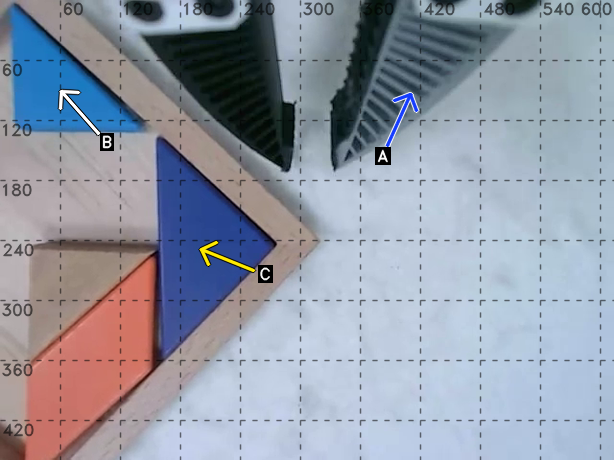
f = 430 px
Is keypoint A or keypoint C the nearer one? keypoint A
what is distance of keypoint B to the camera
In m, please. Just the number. 0.123
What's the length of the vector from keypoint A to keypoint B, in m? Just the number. 0.096
